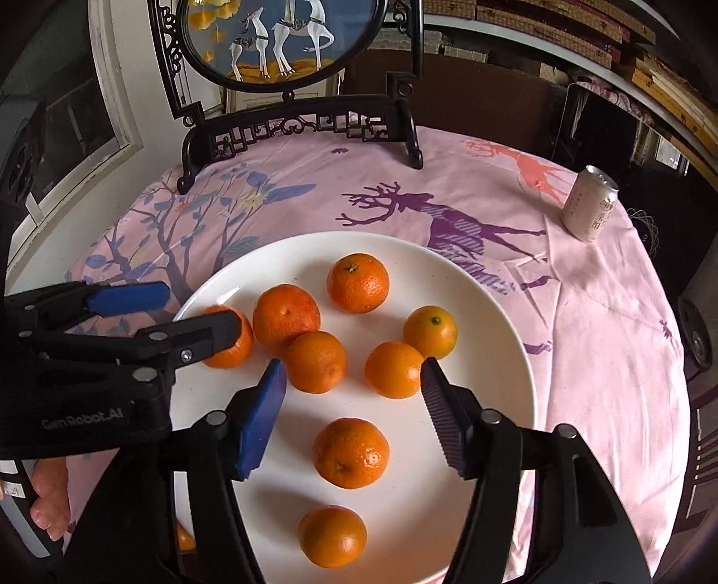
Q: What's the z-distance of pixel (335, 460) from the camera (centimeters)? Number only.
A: 11.8
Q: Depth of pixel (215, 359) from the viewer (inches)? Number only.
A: 6.5
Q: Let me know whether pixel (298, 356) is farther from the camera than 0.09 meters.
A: yep
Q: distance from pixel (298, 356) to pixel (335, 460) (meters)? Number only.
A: 0.060
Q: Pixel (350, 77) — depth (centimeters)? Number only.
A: 86.8
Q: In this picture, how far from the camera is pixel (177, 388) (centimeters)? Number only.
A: 16.0
